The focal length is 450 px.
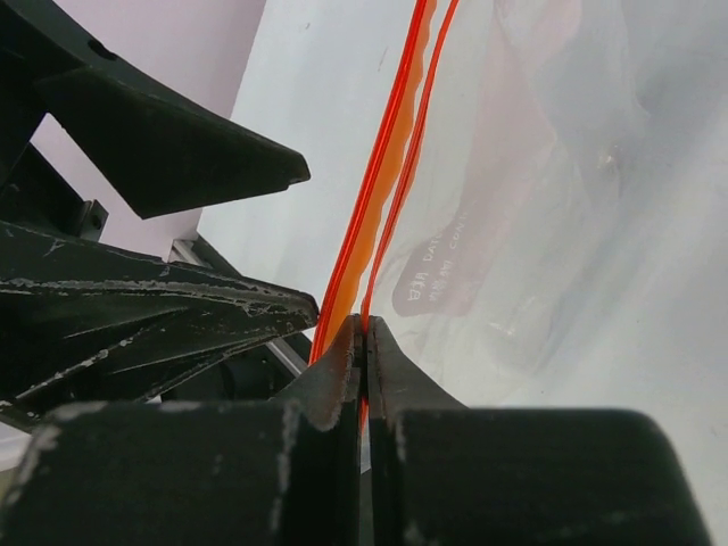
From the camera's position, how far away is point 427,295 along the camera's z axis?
1.411ft

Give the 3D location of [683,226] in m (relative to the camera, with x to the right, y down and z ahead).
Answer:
(0.216, -0.029, 0.300)

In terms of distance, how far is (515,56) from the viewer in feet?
1.256

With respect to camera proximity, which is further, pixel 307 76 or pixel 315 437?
pixel 307 76

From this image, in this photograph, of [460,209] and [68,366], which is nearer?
[68,366]

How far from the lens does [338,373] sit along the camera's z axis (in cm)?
9.6

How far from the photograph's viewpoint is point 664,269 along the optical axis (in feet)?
1.003

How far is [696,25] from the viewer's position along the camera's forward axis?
0.983ft

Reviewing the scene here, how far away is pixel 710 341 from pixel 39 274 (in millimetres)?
357

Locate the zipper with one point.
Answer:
(391, 145)

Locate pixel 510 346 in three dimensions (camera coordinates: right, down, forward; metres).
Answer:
(0.122, 0.064, 0.376)

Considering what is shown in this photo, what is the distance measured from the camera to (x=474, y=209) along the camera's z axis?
0.403 m

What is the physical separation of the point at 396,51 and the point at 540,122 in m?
0.184

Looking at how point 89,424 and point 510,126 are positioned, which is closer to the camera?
point 89,424

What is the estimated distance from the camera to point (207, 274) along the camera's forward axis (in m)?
0.127

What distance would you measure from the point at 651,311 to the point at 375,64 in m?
0.361

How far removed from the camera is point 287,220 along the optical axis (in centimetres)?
57.0

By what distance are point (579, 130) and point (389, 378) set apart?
12.96 inches
